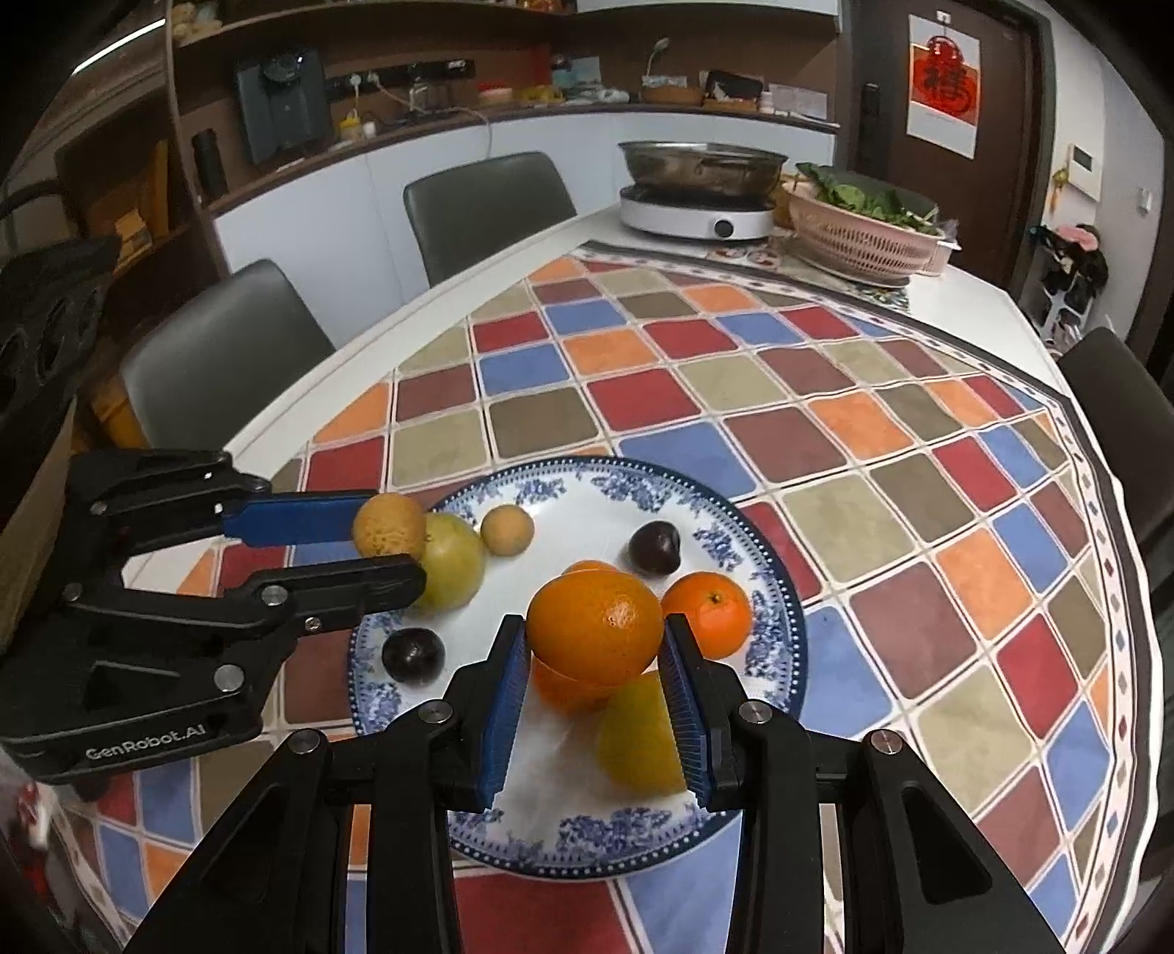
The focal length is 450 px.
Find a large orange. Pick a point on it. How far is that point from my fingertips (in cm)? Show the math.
Where the fingertips would meet: pixel (597, 630), depth ≈ 12.9 cm
Large orange: pixel (595, 626), depth ≈ 10.5 cm
Forward = object depth - fingertip depth = 10.5 - 12.9 = -2.4 cm
Right of the fingertips ≈ -0.1 cm
Down from the fingertips ≈ -0.8 cm
Distance = √(forward² + right² + down²) = √((-2.4)² + (-0.1)² + (-0.8)²) = 2.5 cm
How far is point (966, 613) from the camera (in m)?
0.191
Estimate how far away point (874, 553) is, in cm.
22.5
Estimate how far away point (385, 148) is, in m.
0.722
